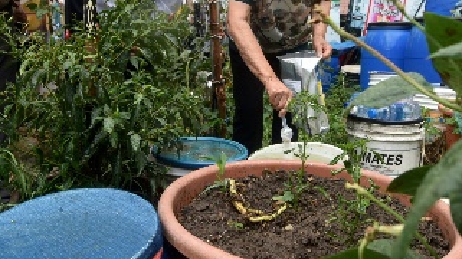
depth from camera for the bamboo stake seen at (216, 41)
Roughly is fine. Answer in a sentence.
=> Its depth is about 2.4m.
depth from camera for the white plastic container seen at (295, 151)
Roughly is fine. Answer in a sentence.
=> Its depth is about 1.6m.
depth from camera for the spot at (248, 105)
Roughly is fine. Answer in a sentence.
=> Its depth is about 2.3m.
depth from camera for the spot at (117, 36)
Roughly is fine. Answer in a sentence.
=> Its depth is about 1.5m.
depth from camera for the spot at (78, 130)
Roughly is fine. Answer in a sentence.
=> Its depth is about 1.5m.
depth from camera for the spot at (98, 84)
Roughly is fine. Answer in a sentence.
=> Its depth is about 1.5m.
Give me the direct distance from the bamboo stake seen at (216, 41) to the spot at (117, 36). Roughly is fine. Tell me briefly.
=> 0.9m or so.
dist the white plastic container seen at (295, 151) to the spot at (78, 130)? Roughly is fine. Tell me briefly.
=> Best guess: 0.6m.
